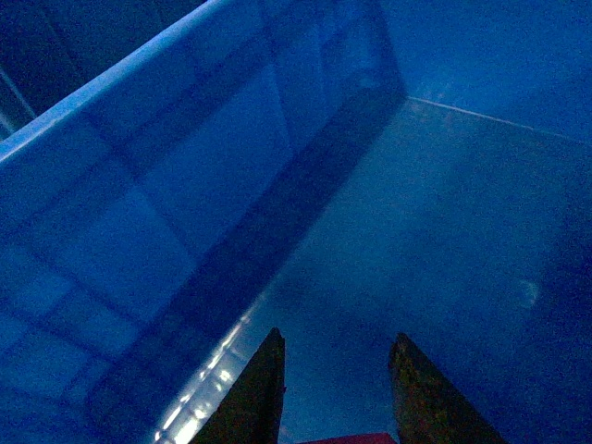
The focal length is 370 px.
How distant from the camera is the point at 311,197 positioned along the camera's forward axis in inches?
12.97

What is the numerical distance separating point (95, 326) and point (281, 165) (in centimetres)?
19.7

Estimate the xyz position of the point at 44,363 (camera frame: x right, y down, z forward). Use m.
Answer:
(-0.139, 0.073, 0.199)

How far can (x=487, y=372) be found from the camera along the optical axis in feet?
0.771

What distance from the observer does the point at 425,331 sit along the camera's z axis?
10.01 inches

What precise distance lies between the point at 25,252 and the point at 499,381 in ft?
0.882

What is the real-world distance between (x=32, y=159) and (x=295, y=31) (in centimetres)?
19.9

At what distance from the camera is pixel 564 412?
212 millimetres

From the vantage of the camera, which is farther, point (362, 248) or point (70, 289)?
point (362, 248)

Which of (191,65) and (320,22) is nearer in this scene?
(191,65)

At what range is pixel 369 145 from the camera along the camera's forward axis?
1.157ft

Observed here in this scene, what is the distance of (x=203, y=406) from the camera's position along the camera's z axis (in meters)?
0.237

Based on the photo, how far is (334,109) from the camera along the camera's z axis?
38.0cm

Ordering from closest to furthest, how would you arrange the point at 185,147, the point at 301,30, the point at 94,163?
the point at 94,163, the point at 185,147, the point at 301,30

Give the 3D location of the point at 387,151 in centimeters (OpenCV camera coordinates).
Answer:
(7.9, -7.3, 34.5)

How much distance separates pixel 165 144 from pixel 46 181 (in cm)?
6.4

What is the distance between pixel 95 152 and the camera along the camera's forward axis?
0.173m

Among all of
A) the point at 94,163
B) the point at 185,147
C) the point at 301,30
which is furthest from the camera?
the point at 301,30

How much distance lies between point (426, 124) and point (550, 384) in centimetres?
23.5

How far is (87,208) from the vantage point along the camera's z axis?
18.1cm

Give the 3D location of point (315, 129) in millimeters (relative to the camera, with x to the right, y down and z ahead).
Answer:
(14, -98, 365)

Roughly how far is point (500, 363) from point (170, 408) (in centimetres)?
21.4

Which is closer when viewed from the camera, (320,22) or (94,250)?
(94,250)
